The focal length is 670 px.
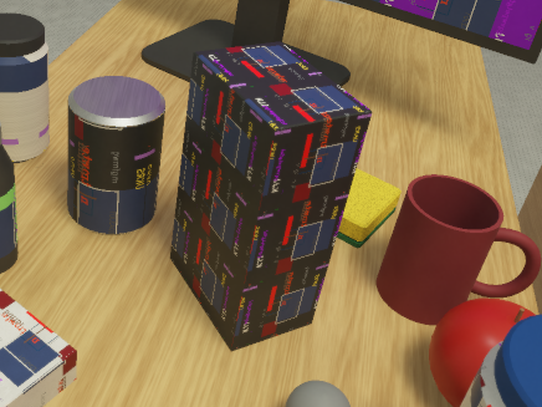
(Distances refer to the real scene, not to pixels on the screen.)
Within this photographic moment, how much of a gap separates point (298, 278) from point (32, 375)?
17.7 centimetres

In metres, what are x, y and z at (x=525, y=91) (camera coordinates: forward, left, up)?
(2.523, -0.910, 0.410)

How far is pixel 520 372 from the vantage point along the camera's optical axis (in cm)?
29.6

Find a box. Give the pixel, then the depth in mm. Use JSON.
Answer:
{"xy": [262, 187], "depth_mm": 381}

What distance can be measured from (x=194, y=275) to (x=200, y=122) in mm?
121

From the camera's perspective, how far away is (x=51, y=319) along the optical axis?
455 mm

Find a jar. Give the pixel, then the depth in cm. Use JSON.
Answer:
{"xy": [11, 80], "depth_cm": 52.7}

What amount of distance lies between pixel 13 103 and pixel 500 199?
46.0cm

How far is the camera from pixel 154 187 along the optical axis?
1.739ft

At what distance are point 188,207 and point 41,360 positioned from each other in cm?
14.3

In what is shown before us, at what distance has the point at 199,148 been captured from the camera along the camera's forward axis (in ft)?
1.441

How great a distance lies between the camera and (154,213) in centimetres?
55.5

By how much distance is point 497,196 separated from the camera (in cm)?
67.6

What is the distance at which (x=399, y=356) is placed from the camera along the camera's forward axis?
0.490 m

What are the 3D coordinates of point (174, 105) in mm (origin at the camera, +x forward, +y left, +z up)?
(713, 105, 106)

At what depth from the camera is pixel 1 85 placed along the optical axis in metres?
0.527
